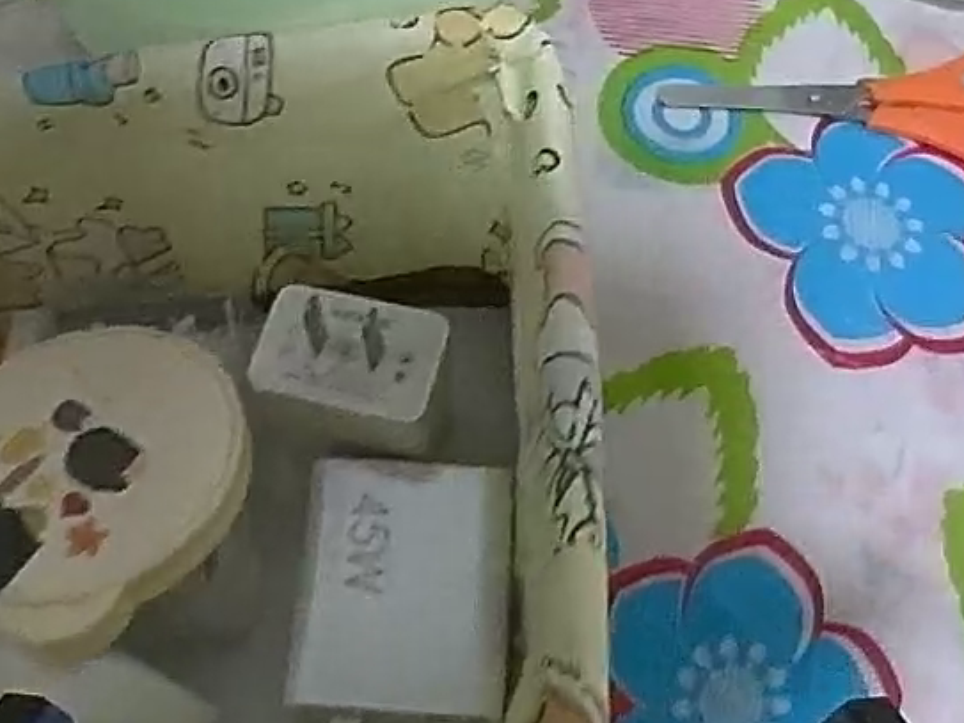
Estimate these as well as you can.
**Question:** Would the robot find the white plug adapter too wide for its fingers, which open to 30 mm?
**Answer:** yes

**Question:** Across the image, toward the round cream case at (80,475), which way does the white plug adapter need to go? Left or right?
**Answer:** left

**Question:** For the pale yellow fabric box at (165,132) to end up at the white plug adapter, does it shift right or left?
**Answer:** right

